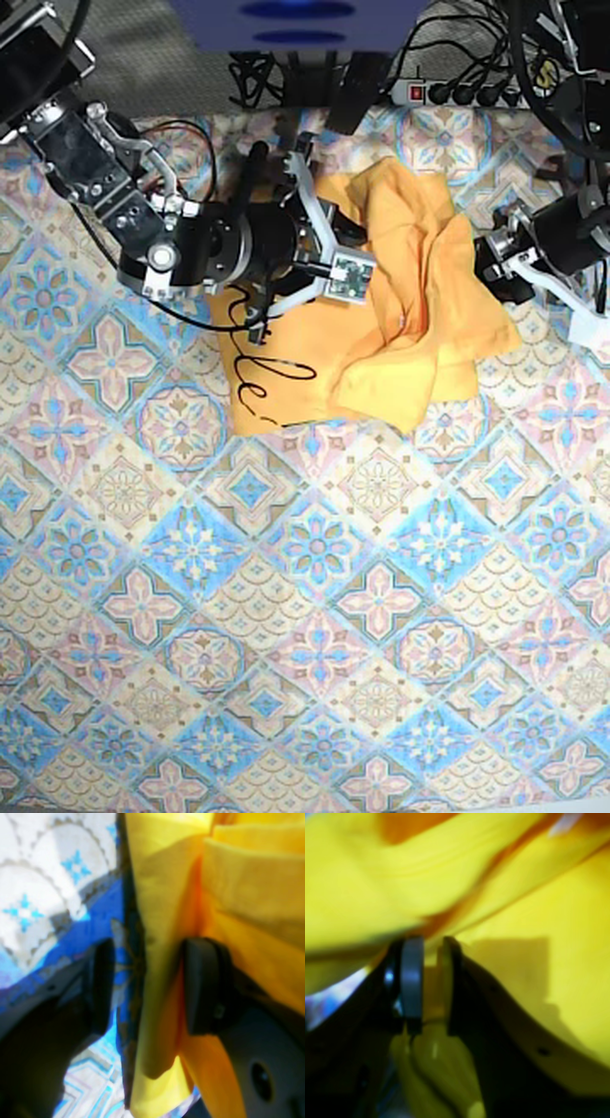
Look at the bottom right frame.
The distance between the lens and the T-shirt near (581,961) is 146 millimeters.
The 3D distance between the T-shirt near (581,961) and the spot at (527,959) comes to 31 millimeters.
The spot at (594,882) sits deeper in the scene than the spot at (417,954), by 52 millimeters.
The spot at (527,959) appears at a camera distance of 145 millimeters.
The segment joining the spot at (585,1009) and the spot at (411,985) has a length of 111 millimeters.
